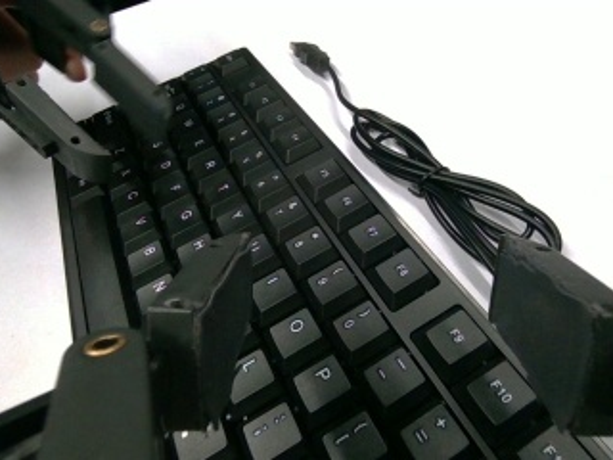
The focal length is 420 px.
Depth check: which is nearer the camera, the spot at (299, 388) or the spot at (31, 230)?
spot at (299, 388)

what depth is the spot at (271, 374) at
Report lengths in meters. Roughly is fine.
0.13

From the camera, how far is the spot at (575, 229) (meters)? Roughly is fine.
0.16

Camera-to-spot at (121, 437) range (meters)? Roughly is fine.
0.05

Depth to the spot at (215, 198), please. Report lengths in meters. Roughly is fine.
0.18

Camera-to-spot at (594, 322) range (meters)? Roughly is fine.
0.06

